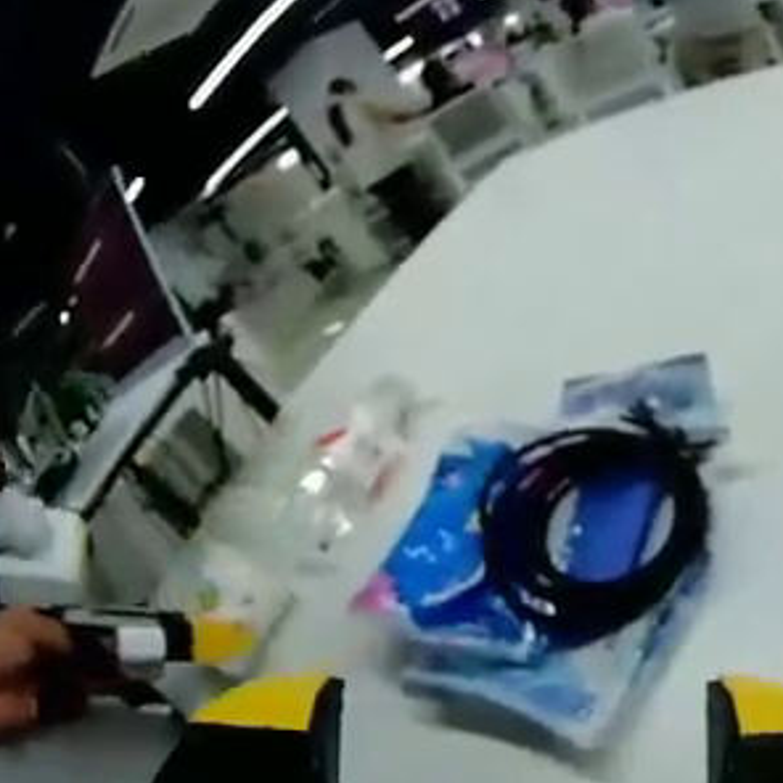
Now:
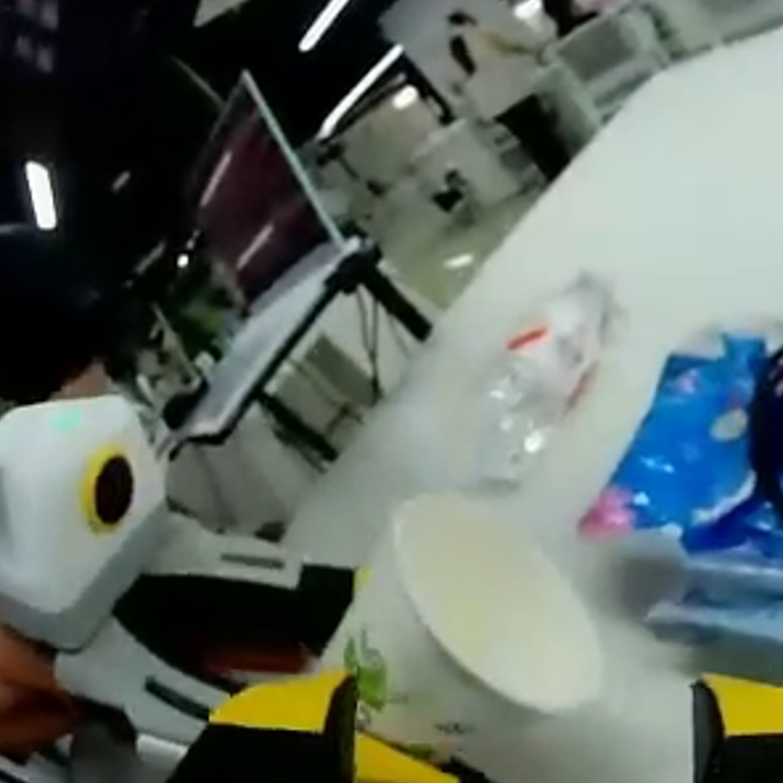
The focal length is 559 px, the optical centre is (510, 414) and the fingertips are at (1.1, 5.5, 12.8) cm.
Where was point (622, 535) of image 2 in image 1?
[385, 613]
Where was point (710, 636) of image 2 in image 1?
[448, 695]
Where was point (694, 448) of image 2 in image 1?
[451, 537]
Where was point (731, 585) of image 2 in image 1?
[460, 654]
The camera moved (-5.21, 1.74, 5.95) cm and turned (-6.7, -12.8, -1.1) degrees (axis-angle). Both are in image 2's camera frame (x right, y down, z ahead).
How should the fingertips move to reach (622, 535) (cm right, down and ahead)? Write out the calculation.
Same point in image 1: (385, 613)
Lens distortion: too large to triangulate
Depth ≈ 22.3 cm
Right of the camera ≈ 4.6 cm
Down from the camera ≈ 5.0 cm
From the fingertips = (right, down, depth) − fingertips = (4.6, 5.0, 22.3) − (1.1, 5.5, 12.8) = (3.5, -0.5, 9.5) cm
Would the fingertips close on that exact spot? no
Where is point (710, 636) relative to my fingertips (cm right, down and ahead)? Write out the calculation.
Same point in image 1: (448, 695)
Lens distortion: too large to triangulate
Depth ≈ 17.7 cm
Right of the camera ≈ 7.0 cm
Down from the camera ≈ 7.8 cm
From the fingertips = (right, down, depth) − fingertips = (7.0, 7.8, 17.7) − (1.1, 5.5, 12.8) = (5.9, 2.3, 4.9) cm
Would the fingertips close on that exact spot? no
